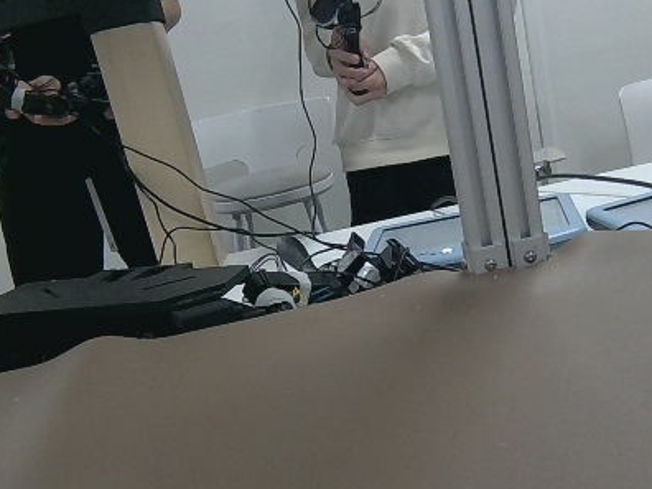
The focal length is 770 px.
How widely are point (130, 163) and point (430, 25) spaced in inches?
29.43

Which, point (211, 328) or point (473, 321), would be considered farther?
point (211, 328)

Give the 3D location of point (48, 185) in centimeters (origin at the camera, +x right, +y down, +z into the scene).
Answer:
(-61.7, -13.2, 177.1)

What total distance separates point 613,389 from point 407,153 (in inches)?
45.13

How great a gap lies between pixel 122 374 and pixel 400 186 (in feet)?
3.401

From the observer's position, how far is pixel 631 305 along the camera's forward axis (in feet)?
1.632

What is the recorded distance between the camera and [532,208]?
23.63 inches

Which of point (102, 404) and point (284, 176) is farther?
point (284, 176)

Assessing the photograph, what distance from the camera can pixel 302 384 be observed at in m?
0.498

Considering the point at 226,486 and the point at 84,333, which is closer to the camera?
the point at 226,486

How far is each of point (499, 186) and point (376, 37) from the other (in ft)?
3.133

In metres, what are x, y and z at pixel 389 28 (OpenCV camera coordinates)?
(0.122, -0.413, 1.470)

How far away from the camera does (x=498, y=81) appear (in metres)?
0.577

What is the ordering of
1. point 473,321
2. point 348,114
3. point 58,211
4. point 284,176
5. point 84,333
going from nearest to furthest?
point 473,321 → point 84,333 → point 348,114 → point 58,211 → point 284,176

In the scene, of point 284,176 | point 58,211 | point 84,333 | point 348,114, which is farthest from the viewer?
point 284,176

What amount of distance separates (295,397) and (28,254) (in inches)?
59.01

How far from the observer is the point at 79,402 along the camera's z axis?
559mm

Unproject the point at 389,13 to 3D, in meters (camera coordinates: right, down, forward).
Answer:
(0.122, -0.439, 1.466)

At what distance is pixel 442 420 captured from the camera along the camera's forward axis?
0.411m

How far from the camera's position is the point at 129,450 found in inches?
18.32

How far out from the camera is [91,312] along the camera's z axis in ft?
2.262

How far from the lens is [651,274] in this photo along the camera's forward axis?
1.779ft

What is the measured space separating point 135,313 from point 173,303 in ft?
0.112
